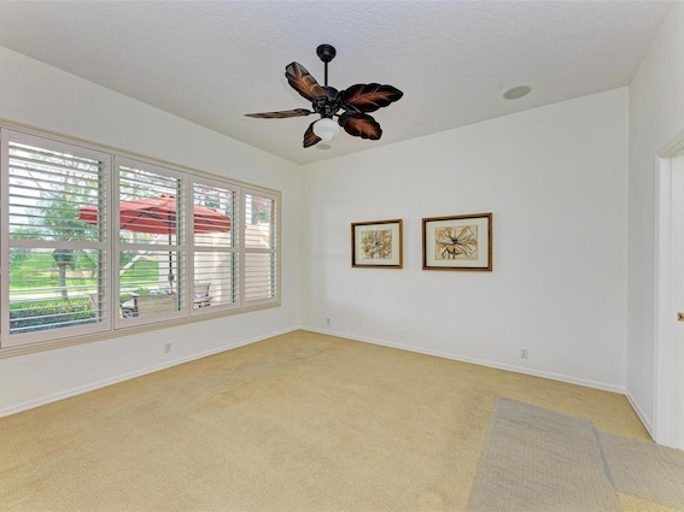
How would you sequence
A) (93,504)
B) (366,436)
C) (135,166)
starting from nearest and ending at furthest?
(93,504) → (366,436) → (135,166)

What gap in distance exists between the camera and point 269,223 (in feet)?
16.7

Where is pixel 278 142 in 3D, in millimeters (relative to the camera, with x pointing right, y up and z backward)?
(-933, 1676, -4454)

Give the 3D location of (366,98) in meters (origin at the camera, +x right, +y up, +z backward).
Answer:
(0.17, 1.07, -2.02)

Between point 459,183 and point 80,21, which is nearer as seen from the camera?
point 80,21

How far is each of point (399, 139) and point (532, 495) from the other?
396 centimetres

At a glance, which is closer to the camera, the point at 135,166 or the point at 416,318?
the point at 135,166

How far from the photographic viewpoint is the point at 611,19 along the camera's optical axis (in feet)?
6.63

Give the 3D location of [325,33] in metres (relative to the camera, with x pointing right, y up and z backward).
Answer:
(-0.12, 1.67, -2.24)

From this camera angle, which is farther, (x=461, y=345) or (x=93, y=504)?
(x=461, y=345)

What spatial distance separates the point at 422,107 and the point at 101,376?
4.44 m

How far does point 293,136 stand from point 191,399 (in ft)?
11.1

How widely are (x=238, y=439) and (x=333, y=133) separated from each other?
2352 millimetres

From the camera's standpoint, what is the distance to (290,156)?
504 cm

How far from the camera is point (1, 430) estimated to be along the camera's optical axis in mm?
2384

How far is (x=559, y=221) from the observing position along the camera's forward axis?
313 centimetres

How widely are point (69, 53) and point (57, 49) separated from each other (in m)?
0.07

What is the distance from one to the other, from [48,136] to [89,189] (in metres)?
0.52

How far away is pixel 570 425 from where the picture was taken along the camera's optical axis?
90.0 inches

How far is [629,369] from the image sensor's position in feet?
8.96

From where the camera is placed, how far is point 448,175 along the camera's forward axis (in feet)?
12.7

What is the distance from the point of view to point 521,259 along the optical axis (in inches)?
132

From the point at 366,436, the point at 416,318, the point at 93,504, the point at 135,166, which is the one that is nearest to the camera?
the point at 93,504
